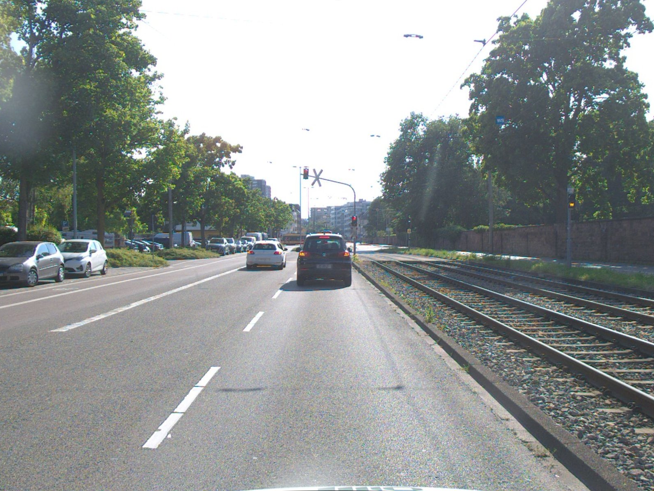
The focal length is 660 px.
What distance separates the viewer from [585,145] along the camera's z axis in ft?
116

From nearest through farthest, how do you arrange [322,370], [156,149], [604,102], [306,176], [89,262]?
[322,370], [89,262], [604,102], [156,149], [306,176]

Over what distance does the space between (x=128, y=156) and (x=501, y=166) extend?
2222 cm

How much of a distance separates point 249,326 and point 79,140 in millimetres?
21900

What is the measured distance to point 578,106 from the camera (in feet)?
130

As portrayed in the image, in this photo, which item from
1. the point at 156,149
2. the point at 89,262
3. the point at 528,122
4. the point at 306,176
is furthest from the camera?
the point at 306,176

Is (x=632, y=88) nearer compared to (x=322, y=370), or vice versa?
(x=322, y=370)

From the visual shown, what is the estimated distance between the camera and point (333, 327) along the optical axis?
11.0 meters

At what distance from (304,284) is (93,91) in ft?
48.1

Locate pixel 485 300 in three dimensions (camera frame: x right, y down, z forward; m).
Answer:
(4.03, 1.33, 16.74)

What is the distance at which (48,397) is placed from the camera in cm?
619

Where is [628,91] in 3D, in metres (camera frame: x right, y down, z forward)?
(16.28, -7.93, 35.44)

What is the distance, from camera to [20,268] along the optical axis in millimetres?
22177

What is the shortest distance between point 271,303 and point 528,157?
31.5 m

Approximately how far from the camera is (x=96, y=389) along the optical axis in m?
6.50

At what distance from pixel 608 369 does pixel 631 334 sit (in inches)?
129

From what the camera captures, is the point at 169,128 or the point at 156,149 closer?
the point at 169,128

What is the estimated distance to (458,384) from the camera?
6.92 m

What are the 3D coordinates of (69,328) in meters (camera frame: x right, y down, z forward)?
(-4.23, 1.30, 10.92)

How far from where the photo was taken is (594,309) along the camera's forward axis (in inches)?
566

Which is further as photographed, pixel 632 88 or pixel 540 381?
pixel 632 88

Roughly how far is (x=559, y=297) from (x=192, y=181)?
152 ft

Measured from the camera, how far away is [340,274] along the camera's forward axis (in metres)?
21.1
